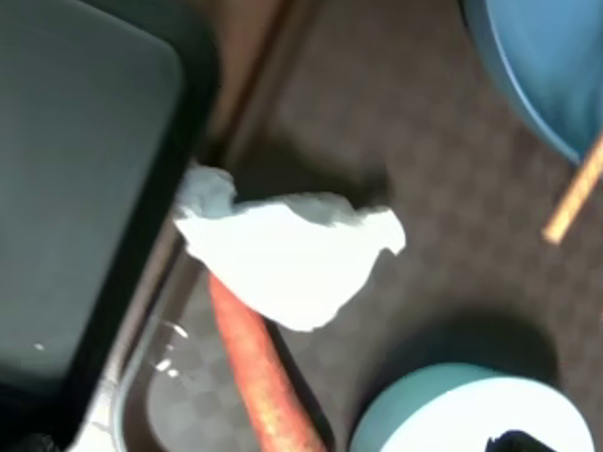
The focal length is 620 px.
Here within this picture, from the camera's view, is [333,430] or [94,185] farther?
[333,430]

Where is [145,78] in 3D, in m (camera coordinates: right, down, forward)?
(-0.064, -0.060, 0.250)

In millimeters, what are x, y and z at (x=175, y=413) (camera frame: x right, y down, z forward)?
(-58, 86, 278)

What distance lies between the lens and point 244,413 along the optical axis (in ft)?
0.94

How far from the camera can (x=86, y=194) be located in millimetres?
251

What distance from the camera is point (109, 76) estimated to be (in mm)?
246

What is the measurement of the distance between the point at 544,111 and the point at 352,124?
3.65 inches

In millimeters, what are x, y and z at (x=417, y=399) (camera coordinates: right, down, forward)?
(51, 77, 274)

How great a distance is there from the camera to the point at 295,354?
291 mm

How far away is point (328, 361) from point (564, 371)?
136 mm

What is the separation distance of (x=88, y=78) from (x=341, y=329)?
0.16 meters

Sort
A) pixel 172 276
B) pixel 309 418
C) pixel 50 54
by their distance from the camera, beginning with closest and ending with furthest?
pixel 50 54
pixel 172 276
pixel 309 418

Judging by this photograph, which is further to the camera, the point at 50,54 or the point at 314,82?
the point at 314,82

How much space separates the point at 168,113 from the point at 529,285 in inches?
7.88

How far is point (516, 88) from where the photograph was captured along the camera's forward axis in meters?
0.25

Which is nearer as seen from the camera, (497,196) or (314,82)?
(314,82)

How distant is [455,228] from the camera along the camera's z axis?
0.997ft

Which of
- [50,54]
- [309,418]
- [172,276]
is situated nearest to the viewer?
[50,54]

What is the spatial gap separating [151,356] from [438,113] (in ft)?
0.56

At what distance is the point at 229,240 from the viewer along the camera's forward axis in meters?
0.23

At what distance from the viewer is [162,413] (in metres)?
0.28

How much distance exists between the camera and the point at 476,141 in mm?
299
